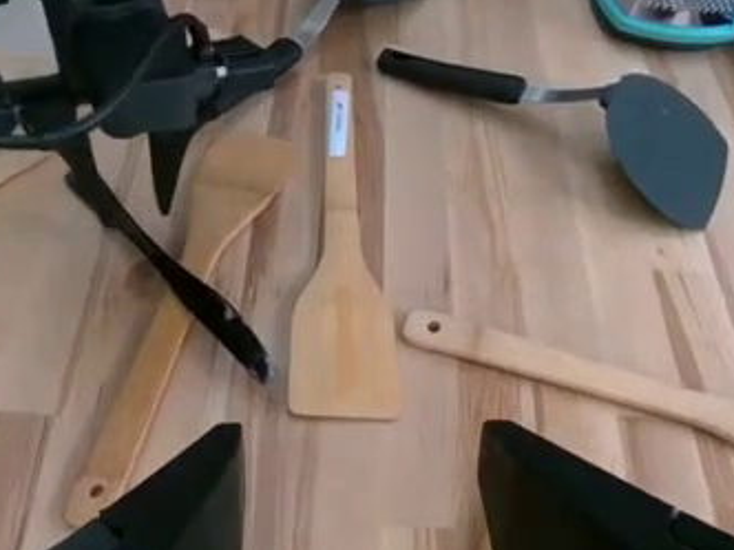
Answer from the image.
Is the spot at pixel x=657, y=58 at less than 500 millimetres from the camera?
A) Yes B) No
B)
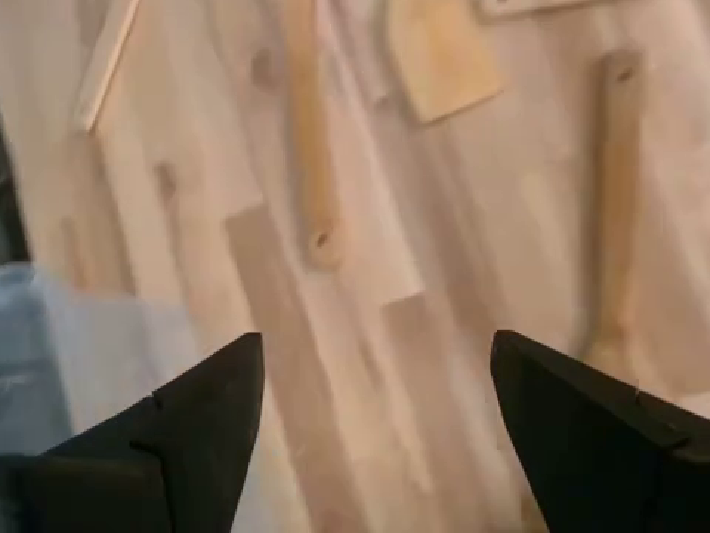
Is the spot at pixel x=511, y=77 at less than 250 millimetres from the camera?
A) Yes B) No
B)
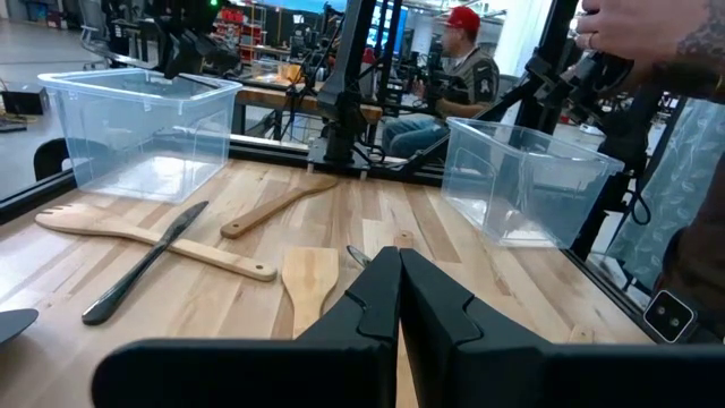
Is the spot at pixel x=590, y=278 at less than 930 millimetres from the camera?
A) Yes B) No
A)
